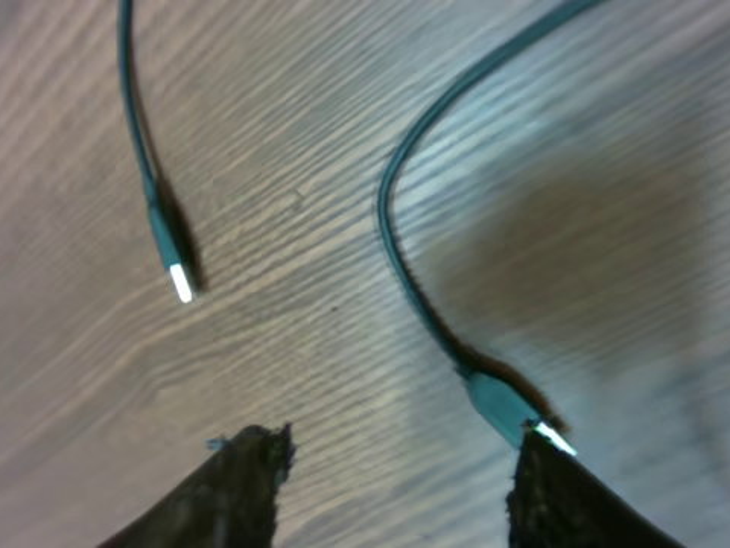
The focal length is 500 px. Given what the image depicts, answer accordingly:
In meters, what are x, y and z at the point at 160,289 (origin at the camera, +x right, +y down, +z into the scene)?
(-0.088, 0.007, 0.220)

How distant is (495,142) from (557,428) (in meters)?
0.102

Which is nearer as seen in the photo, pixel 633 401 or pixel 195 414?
pixel 633 401

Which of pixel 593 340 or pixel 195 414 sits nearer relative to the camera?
pixel 593 340

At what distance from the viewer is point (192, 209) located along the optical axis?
206 mm

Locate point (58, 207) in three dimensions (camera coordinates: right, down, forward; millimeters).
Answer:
(-137, -30, 231)

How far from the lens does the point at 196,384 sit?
0.223 meters

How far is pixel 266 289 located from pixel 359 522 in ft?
0.343

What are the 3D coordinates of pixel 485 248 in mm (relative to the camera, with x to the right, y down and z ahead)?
(42, -9, 167)

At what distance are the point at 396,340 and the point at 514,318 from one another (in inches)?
1.75

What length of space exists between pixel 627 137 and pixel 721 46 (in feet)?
0.112

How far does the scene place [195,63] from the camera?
0.631 feet

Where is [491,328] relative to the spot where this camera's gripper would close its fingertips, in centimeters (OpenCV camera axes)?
(3.8, -1.5, 7.6)

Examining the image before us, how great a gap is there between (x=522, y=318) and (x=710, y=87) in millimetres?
90

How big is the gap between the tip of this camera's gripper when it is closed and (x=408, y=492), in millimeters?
115

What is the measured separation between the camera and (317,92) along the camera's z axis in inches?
6.98

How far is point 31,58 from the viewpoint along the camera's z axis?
0.219 m

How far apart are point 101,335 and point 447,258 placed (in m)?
0.168

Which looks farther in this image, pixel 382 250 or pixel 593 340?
pixel 382 250

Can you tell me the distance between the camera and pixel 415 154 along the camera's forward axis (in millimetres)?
169

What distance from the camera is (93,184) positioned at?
0.221 metres

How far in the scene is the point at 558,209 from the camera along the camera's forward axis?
0.511 feet

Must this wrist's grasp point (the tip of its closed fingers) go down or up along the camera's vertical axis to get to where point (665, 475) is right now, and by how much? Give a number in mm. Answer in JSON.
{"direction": "down", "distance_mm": 34}

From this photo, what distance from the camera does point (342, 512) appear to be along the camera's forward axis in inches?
8.22

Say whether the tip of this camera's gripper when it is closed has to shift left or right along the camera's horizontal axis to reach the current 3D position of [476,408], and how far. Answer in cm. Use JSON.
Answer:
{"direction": "right", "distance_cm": 3.3}
